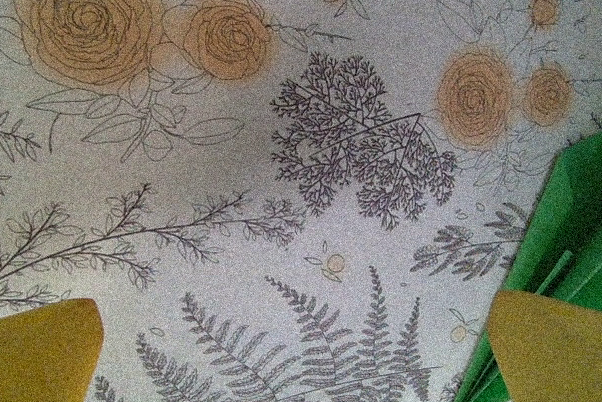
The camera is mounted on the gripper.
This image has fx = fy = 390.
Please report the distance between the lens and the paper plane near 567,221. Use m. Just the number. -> 0.182
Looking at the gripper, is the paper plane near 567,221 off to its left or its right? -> right
